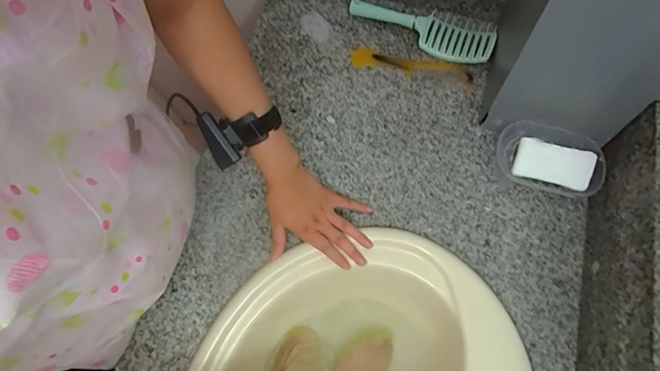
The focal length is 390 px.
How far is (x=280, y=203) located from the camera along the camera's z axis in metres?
0.525

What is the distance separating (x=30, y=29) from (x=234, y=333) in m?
0.412

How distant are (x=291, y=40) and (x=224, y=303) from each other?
43.8cm

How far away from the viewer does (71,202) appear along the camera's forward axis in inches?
11.19

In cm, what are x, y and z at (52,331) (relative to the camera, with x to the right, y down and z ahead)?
(-25.9, 13.8, 39.2)

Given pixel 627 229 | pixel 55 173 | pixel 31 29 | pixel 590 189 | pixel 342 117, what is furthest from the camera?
pixel 342 117

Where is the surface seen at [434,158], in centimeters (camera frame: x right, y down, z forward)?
(16.4, -4.3, 60.6)

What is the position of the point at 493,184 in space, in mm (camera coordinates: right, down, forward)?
(253, -1, 584)

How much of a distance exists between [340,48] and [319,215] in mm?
308

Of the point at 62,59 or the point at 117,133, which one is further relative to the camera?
the point at 117,133

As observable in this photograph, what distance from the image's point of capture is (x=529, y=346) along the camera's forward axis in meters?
0.502

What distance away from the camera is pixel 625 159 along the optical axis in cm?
49.5

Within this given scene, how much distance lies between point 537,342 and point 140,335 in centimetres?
53.1

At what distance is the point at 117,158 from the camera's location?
342 millimetres

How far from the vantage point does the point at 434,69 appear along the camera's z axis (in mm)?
658

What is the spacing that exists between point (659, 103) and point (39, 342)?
0.724 metres

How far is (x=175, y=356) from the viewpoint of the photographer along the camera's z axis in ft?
1.735

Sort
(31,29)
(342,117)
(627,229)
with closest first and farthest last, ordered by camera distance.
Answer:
(31,29) < (627,229) < (342,117)

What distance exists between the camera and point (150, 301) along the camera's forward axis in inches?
19.18

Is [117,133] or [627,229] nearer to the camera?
[117,133]

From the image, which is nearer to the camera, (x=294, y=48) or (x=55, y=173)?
(x=55, y=173)

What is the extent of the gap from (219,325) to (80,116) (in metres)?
0.334

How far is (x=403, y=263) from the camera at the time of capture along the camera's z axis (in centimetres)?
54.5
